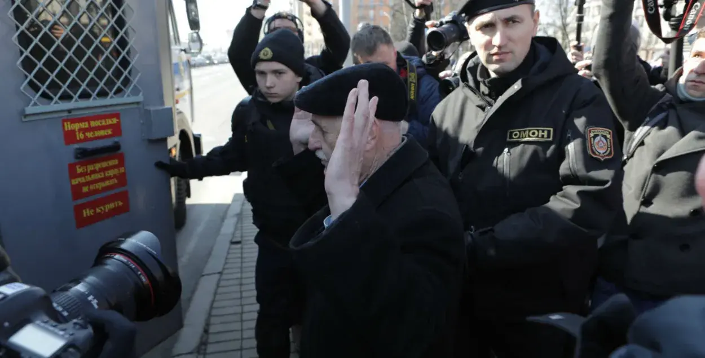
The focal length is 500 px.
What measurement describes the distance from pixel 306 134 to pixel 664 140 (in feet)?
4.63

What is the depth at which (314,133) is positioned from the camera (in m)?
1.47

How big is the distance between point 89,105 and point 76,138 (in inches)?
6.8

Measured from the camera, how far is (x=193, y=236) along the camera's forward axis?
5664mm

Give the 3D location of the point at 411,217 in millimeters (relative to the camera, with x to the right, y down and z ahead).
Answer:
(145, 94, 1235)

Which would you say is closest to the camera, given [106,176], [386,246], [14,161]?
[386,246]

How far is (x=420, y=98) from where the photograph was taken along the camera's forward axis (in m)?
3.23

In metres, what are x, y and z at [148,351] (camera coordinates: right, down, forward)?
(-1.24, 1.05, 3.07)

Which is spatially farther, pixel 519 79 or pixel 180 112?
pixel 180 112

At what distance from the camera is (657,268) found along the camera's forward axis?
1.83m

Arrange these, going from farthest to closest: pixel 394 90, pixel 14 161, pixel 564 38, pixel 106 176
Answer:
pixel 564 38 → pixel 106 176 → pixel 14 161 → pixel 394 90

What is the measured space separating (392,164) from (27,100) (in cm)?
179

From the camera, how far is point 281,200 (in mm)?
2695

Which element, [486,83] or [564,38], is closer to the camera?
[486,83]

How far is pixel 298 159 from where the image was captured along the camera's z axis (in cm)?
223

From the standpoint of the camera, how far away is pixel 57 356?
3.44 ft

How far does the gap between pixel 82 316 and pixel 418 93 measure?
2495 millimetres

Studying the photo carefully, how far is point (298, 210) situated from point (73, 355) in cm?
164

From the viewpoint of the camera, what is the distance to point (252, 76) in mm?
3305

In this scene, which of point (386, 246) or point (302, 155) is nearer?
point (386, 246)

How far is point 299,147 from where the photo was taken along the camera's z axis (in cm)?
225

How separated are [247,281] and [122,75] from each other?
222cm

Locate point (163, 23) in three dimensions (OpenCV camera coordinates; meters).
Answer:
(-1.05, -0.87, 2.80)
